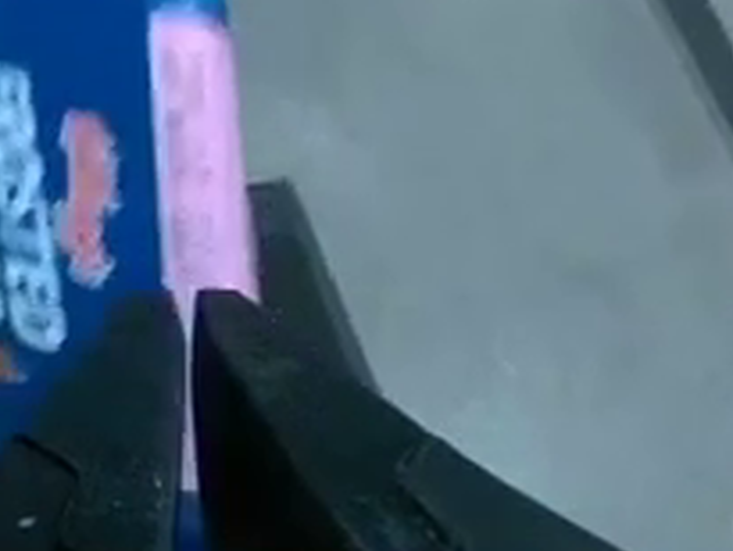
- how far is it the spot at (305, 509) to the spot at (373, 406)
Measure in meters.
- 0.013 m.
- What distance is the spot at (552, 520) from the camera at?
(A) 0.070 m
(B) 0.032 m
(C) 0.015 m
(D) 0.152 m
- (A)
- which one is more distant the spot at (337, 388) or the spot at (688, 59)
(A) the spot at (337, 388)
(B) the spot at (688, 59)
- (B)
